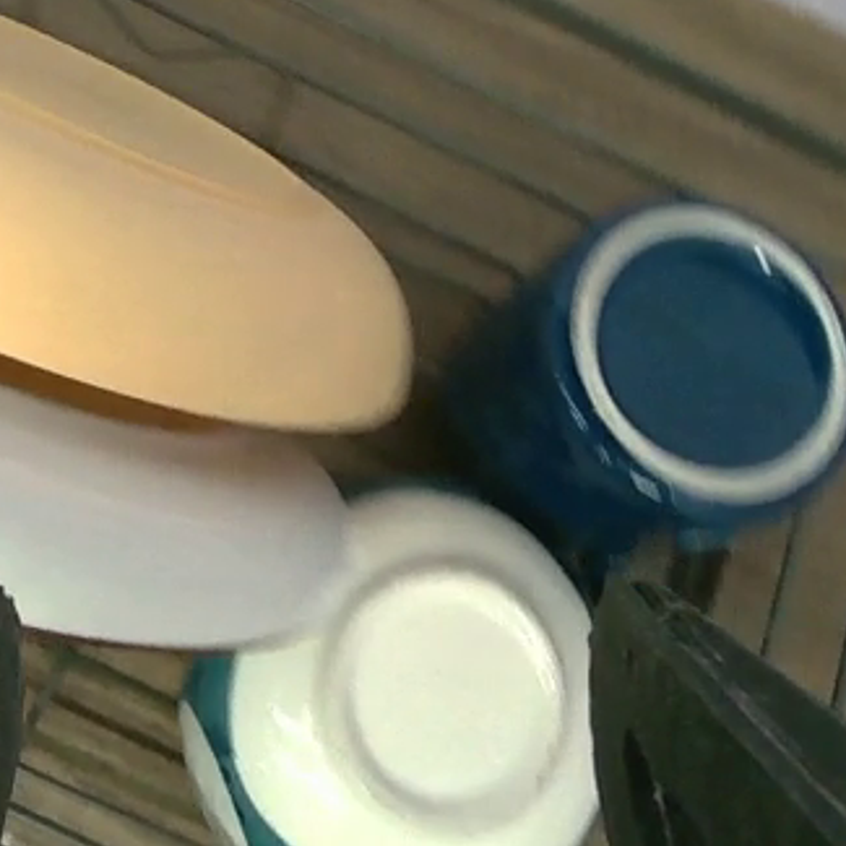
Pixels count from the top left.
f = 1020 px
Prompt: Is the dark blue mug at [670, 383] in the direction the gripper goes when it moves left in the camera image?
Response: No

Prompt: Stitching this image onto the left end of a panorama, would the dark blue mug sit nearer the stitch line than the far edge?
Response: Yes

